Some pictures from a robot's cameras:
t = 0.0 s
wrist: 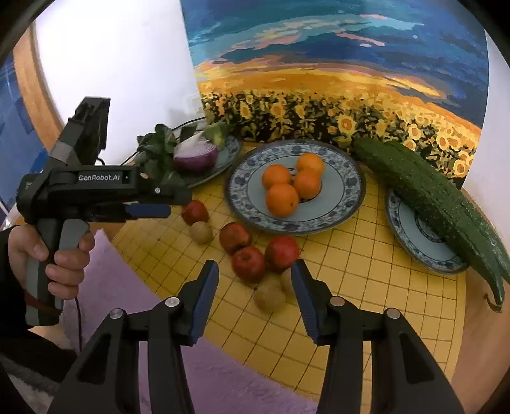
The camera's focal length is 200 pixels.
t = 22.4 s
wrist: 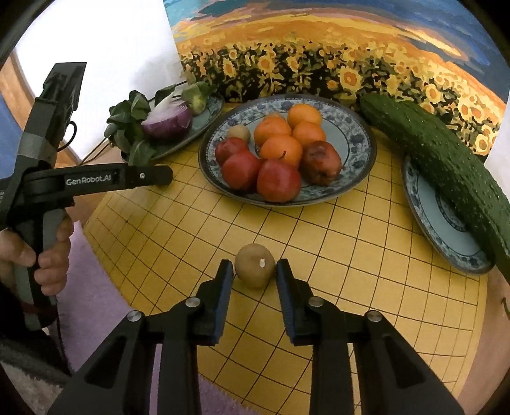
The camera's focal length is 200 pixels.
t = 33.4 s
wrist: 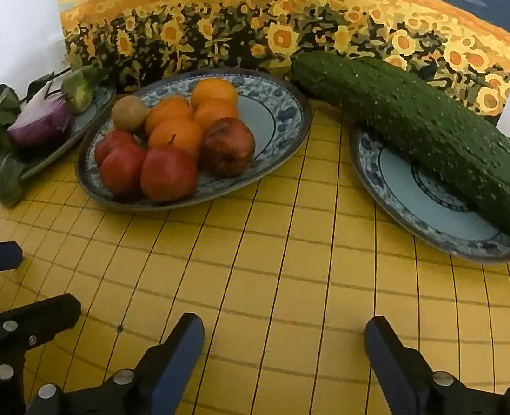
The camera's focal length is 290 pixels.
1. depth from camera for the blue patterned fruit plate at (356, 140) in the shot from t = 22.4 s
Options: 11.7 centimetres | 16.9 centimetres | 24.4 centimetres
16.9 centimetres
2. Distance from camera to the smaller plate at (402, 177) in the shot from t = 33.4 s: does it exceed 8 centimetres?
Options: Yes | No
Yes
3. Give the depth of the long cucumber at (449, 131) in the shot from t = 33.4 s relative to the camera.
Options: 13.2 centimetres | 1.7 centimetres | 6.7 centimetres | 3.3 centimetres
13.2 centimetres
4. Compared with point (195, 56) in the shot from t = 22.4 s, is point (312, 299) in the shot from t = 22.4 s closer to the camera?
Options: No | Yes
Yes
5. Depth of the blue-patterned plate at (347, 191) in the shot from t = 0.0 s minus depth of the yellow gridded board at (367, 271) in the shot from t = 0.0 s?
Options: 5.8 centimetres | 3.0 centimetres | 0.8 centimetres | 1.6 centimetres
5.8 centimetres
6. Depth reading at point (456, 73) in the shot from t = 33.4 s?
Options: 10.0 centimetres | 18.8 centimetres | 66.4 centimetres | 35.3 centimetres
18.8 centimetres
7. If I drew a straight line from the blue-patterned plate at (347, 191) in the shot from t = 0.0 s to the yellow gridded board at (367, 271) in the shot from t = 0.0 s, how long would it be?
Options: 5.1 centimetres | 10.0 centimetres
10.0 centimetres
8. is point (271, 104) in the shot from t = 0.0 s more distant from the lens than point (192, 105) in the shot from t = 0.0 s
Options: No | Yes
No
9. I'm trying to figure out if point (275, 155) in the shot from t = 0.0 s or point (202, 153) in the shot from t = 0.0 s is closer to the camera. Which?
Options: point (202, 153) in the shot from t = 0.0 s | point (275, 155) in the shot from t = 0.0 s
point (202, 153) in the shot from t = 0.0 s
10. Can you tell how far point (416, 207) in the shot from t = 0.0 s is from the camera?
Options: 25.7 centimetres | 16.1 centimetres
16.1 centimetres
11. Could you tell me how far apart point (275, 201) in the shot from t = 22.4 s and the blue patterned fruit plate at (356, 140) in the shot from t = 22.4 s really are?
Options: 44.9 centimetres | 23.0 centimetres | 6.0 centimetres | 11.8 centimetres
11.8 centimetres
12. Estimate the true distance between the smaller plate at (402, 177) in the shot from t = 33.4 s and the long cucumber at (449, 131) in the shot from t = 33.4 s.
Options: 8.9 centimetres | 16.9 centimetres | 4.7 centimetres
4.7 centimetres
